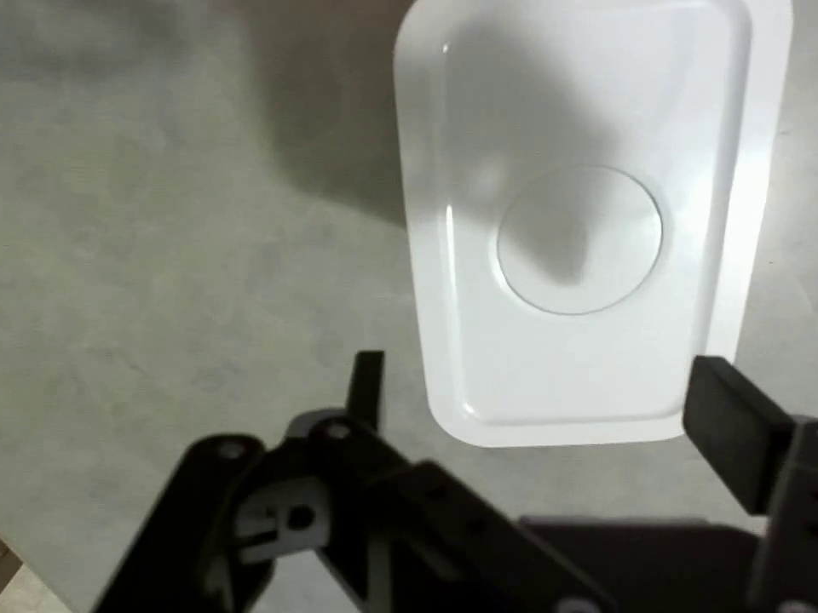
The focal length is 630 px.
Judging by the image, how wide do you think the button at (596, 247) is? 2.0 in
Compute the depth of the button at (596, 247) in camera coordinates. 7.8 in
